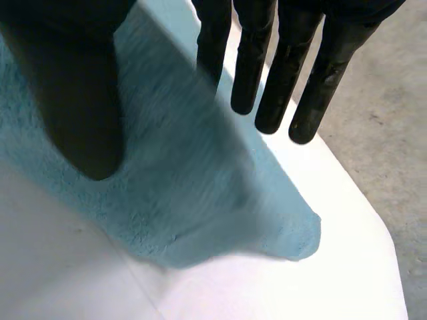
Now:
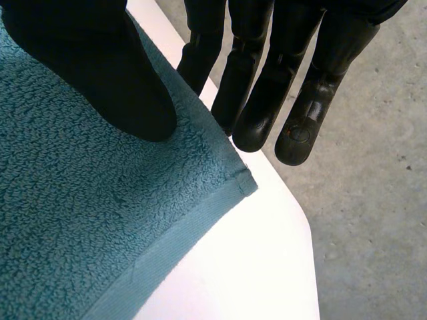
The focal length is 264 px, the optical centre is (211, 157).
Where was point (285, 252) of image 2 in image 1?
[371, 261]
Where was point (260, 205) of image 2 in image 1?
[346, 217]
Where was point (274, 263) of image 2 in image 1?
[363, 269]
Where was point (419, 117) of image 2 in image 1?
out of view
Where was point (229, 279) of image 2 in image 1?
[328, 276]
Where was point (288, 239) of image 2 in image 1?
[373, 249]
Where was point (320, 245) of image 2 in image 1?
[403, 260]
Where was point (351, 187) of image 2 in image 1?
out of view
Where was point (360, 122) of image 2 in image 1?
out of view
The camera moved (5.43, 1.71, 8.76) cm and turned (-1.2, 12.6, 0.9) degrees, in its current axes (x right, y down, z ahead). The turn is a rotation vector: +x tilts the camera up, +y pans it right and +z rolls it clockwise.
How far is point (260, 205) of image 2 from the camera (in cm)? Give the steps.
Match in image 1: (346, 217)
Lens distortion: small
Without the rotation = (346, 217) rotated by (1.2, -12.6, -0.9) degrees = (280, 205)
Disparity in x = 280 - 260 = 20 px
Pixels from centre = 280 - 211 = 69 px
Depth = (focal length × move right - pixels from centre × move ahead) / disparity = (264 × 5.43 - 69 × 8.76) / 20 = (1433.52 - 604.44) / 20 = 829.08 / 20 = 41.5 cm
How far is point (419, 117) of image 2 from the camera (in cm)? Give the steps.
Match in image 1: out of view, so can't triangulate
Estimated depth ≈ 45.0 cm
